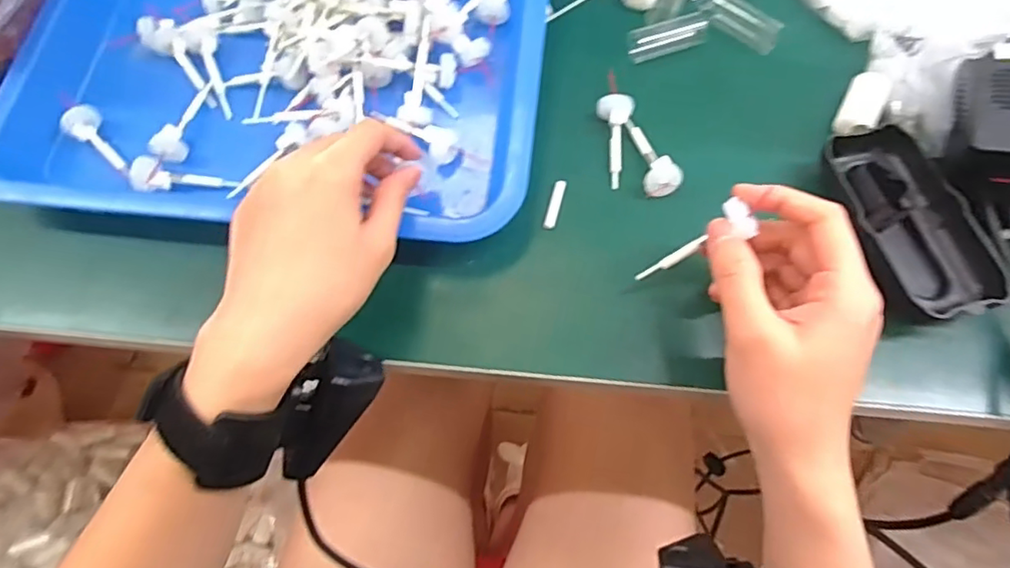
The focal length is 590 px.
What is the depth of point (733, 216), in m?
0.290
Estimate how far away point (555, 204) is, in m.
0.348
